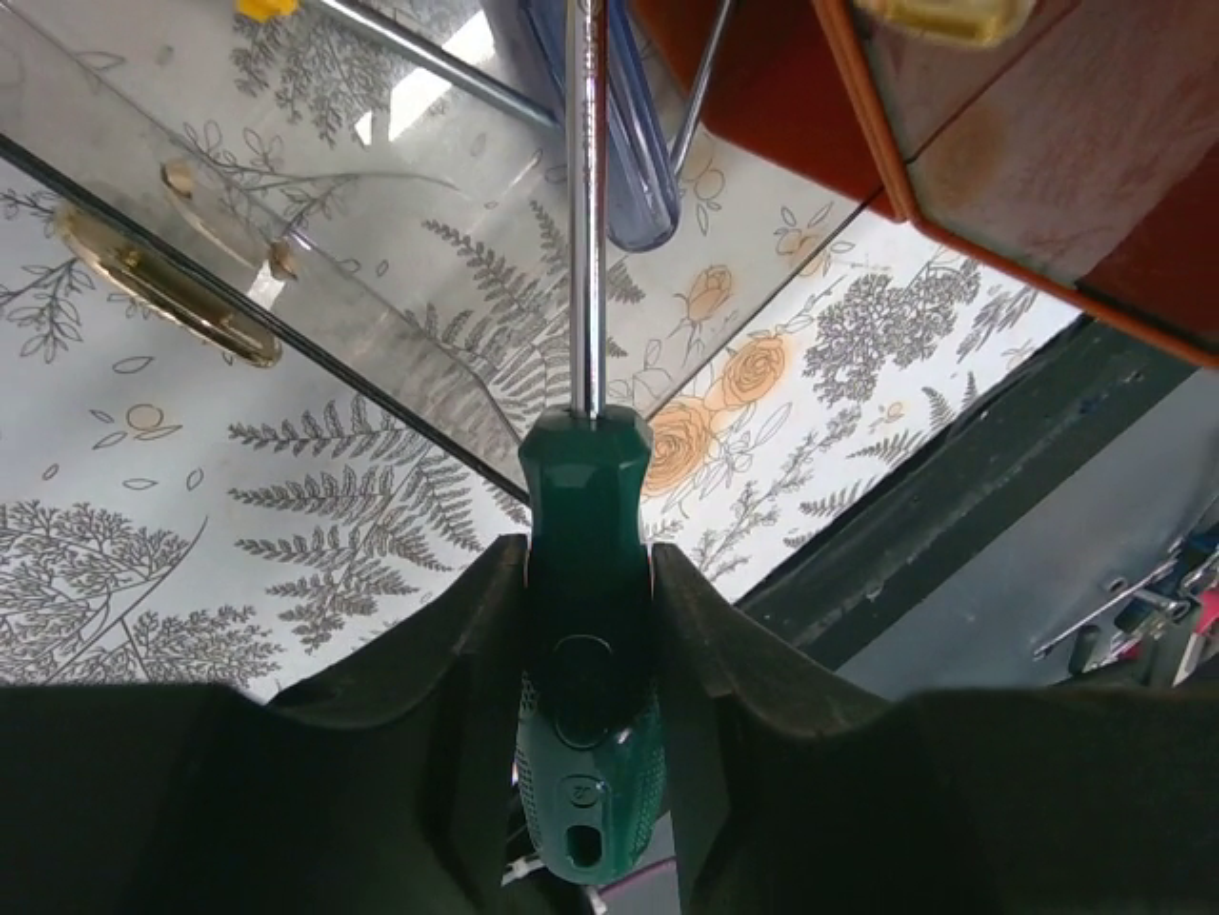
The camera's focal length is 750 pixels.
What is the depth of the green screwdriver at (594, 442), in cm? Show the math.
Actual size ≈ 2.2 cm
Endpoints: (522, 442), (650, 442)
Apparent size = 650 - 522 = 128 px
Depth = focal length × actual size / apparent size = 750 × 2.2 / 128 = 12.9 cm
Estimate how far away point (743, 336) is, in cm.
25.1
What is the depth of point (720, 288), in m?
0.235
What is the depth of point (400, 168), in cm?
17.0
